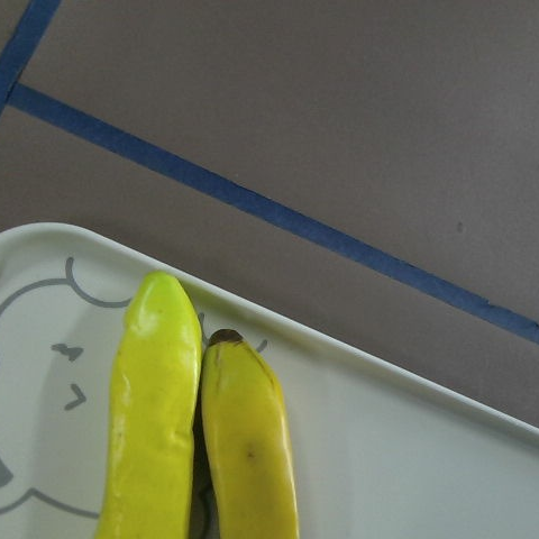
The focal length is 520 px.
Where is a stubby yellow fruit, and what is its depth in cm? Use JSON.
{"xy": [156, 367], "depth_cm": 18.0}
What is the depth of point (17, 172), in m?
0.202
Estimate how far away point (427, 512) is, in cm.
23.8
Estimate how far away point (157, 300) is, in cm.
18.7
